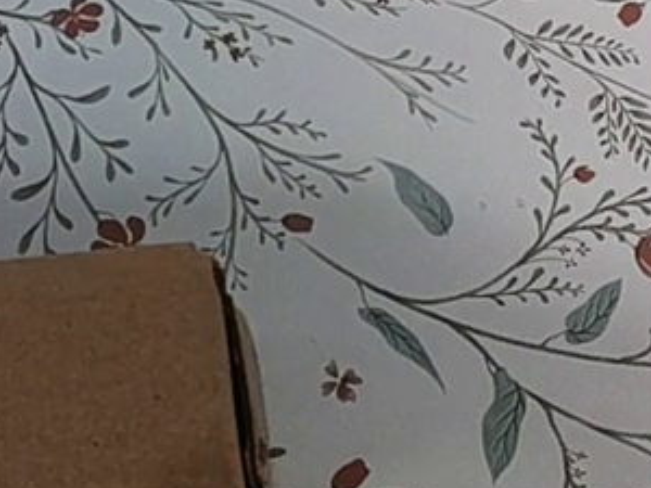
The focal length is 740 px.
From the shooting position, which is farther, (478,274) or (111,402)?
(478,274)

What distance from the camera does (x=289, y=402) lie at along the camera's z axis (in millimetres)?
195

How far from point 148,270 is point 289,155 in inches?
4.26

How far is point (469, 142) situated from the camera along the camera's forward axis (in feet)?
0.693

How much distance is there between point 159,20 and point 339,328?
0.344ft

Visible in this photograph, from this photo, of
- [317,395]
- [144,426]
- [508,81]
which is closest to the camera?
[144,426]

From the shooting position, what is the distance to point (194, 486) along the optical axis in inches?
3.32

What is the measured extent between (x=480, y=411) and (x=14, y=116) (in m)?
0.158

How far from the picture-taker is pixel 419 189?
0.207 m

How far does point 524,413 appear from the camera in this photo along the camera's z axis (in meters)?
0.198

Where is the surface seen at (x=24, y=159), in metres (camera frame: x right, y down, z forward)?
(-0.086, -0.024, 0.200)

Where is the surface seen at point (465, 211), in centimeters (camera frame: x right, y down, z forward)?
(4.0, -0.9, 20.7)

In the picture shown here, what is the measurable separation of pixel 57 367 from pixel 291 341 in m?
0.109

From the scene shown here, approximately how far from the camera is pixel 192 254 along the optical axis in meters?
0.105

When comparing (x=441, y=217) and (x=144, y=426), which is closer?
(x=144, y=426)

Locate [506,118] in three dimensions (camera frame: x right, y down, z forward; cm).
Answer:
(5.4, -3.6, 21.3)

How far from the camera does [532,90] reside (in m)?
0.216

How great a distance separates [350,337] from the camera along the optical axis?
19.8 centimetres

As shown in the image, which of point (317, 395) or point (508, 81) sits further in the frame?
point (508, 81)

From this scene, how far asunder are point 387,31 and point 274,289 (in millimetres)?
84

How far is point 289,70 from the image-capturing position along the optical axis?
21.1 cm

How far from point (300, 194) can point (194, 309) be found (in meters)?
0.108

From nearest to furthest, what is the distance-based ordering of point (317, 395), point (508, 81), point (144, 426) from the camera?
point (144, 426), point (317, 395), point (508, 81)
